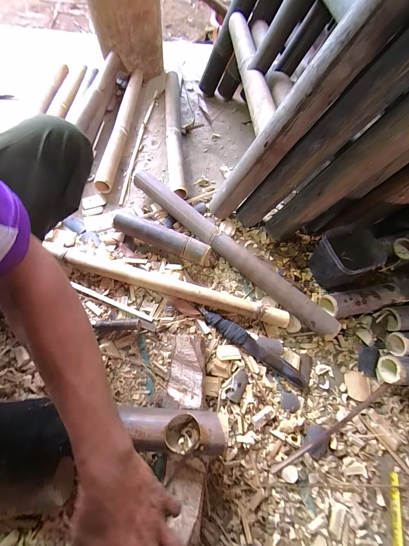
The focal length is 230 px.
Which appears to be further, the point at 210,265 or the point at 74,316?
the point at 210,265

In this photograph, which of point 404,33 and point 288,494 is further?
point 288,494

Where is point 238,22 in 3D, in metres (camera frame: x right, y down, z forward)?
(0.102, -0.758, 0.693)

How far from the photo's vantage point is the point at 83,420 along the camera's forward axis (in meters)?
0.246

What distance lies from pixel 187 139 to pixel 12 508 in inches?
39.41

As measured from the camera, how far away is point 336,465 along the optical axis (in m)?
0.440

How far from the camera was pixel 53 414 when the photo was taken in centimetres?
35.7

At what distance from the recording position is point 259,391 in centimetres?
48.2

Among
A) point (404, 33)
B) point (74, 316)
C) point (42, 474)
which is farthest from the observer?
point (42, 474)

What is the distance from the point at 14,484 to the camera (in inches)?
14.42

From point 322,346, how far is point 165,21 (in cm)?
216.1

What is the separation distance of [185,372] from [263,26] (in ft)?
3.190

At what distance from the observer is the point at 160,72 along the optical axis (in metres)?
0.931

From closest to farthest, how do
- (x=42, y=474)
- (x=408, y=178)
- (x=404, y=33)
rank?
(x=404, y=33)
(x=42, y=474)
(x=408, y=178)

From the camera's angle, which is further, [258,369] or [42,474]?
[258,369]

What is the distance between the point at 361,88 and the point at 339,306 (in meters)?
0.403

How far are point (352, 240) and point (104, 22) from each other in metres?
1.104

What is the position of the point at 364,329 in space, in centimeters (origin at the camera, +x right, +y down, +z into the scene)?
(37.8, 13.3, 54.2)

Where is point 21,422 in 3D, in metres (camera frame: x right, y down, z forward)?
(-0.273, 0.223, 0.341)

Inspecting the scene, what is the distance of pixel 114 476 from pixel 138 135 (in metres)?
0.921

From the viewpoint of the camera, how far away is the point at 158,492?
0.275 m

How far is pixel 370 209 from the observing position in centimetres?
53.4

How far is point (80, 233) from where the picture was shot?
0.637m
